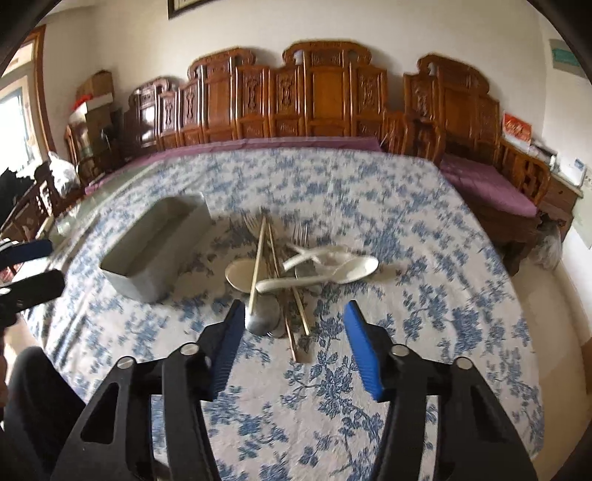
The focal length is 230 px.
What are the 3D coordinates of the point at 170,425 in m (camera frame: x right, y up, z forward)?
(-0.033, -0.047, 0.040)

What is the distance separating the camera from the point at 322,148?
3.378 ft

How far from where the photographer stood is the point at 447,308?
23.5 centimetres

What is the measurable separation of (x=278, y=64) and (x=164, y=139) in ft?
3.34

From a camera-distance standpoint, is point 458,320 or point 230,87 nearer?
point 458,320

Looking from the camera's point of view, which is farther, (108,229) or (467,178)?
(467,178)

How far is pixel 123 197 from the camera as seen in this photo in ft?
1.88

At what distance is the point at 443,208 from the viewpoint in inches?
16.05

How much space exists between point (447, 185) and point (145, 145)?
80.63 inches

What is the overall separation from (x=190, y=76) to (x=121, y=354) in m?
1.74

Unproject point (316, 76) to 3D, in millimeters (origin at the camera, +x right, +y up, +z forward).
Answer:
(124, 1013, 1044)

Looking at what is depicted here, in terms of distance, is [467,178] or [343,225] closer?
[343,225]

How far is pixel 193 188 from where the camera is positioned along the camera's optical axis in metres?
0.54

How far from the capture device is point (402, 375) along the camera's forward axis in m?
0.06

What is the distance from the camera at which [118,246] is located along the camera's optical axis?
300mm

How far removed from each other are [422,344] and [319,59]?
1.44m

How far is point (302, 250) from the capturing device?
321 millimetres
